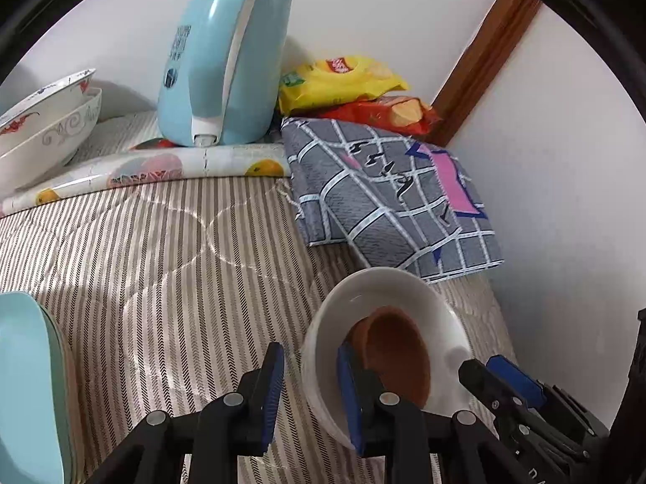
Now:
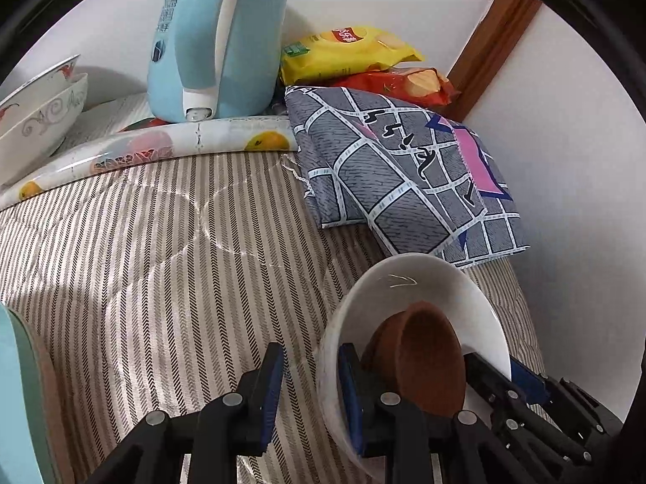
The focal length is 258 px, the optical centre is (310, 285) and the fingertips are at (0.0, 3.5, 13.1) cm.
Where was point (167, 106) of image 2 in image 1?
[176, 130]
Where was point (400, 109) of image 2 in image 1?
[382, 139]
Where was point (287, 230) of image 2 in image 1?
[281, 247]
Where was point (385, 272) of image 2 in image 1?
[357, 282]
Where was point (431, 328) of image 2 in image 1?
[399, 331]
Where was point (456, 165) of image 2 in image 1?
[433, 189]
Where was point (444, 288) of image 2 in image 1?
[410, 296]
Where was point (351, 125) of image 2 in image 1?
[337, 157]
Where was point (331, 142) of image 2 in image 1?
[319, 172]
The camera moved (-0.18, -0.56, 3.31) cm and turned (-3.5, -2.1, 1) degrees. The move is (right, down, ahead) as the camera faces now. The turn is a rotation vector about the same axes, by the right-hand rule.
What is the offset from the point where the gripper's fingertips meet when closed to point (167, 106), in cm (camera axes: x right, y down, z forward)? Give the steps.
In image 1: (176, 130)
Lens distortion: too large to triangulate
Depth ≈ 17.3 cm
Right of the camera ≈ -13.7 cm
Down from the camera ≈ -17.1 cm
Offset = (right, down, depth) - fingertips = (-13.7, -17.1, 17.3) - (0.0, 3.5, 13.1) = (-13.7, -20.6, 4.2) cm
Between the fingers? no
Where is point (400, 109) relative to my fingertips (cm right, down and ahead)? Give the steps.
In image 1: (382, 139)
Lens distortion: too large to triangulate
Depth ≈ 19.0 cm
Right of the camera ≈ 8.4 cm
Down from the camera ≈ -16.5 cm
Offset = (right, down, depth) - fingertips = (8.4, -16.5, 19.0) - (0.0, 3.5, 13.1) = (8.4, -20.0, 5.9) cm
Between the fingers? no
